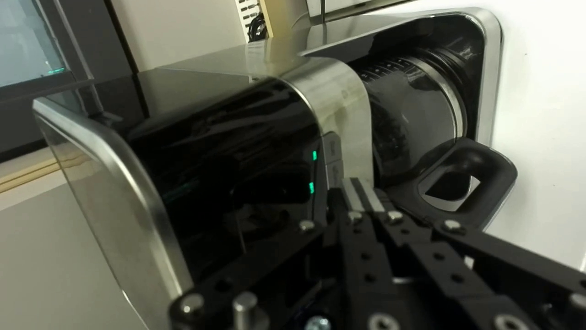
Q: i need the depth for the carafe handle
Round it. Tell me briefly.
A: Looking through the camera, the carafe handle is about 11 inches away.
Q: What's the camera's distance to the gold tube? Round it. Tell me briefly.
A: The camera can't see the gold tube from here.
